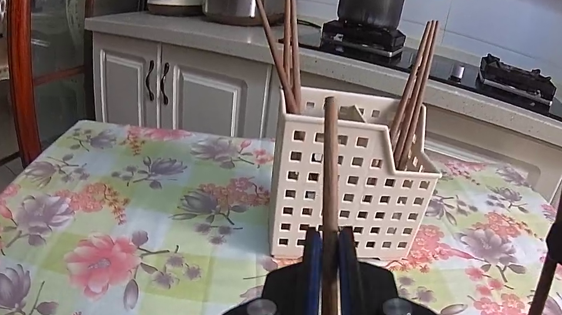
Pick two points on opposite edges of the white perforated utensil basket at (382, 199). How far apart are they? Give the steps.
Actual size ≈ 14.4 cm
Edge pixels: (273, 171), (436, 181)
Apparent size = √((436 − 273)² + (181 − 171)²) = 163 px
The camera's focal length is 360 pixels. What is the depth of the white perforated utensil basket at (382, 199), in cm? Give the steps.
Distance = focal length × actual size ÷ apparent size = 360 × 14.4 ÷ 163 = 31.8 cm
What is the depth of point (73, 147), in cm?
43.5
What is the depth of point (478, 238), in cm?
42.3
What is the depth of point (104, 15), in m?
1.206
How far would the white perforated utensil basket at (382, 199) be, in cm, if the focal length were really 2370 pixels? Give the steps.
Distance = focal length × actual size ÷ apparent size = 2370 × 14.4 ÷ 163 = 209.4 cm
